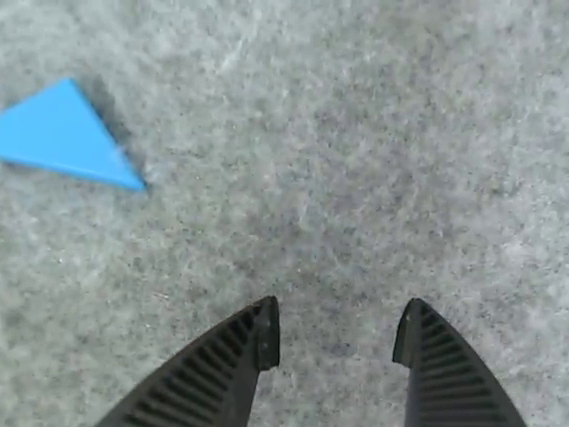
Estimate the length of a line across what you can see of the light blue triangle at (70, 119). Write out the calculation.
True size ≈ 2.3 cm
Edges: (59, 171), (78, 86)
Size in the image = sqrt((78 - 59)^2 + (171 - 86)^2) = 87 px
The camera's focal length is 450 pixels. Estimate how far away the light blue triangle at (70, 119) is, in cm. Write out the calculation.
Depth = focal length * true size / size in the image = 450 * 2.3 / 87 = 11.9 cm
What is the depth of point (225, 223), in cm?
13.3
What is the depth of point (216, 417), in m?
0.085
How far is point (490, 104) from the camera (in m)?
0.144
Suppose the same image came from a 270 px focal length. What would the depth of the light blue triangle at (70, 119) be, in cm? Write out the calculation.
Depth = focal length * true size / size in the image = 270 * 2.3 / 87 = 7.1 cm
